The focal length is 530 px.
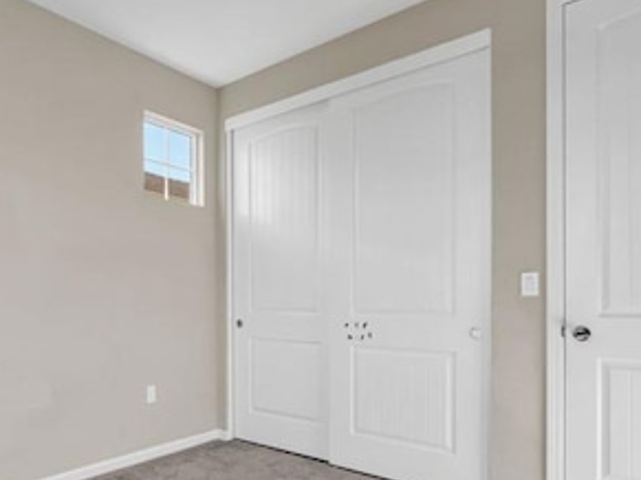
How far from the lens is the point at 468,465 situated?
2.99 meters

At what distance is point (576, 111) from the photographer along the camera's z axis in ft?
9.39

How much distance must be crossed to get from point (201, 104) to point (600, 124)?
2571 millimetres

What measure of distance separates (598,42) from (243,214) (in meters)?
2.28

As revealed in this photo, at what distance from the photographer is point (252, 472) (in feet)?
10.5

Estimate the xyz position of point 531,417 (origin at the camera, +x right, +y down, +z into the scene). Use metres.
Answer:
(0.98, 0.89, 2.82)

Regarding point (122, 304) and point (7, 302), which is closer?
point (7, 302)

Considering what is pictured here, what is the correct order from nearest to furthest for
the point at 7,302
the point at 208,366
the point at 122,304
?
1. the point at 7,302
2. the point at 122,304
3. the point at 208,366

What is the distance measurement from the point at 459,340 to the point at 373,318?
52 centimetres

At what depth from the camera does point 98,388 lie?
9.94ft

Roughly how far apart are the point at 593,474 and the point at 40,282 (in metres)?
2.92

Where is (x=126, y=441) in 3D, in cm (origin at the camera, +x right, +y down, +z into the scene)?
(-128, 132, 318)

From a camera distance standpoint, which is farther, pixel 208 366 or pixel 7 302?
pixel 208 366

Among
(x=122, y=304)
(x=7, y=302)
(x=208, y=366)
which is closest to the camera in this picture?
(x=7, y=302)

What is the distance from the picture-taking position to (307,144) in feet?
12.6

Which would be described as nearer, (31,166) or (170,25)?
(31,166)

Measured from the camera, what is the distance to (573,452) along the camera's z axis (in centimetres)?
269

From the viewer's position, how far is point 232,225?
13.5ft

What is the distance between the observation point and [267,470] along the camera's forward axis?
3.27m

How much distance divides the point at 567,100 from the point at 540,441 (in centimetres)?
161

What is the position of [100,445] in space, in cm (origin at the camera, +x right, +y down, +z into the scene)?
(-138, 129, 299)

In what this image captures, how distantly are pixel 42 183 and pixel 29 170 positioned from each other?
4.0 inches

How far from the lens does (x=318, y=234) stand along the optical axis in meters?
3.71
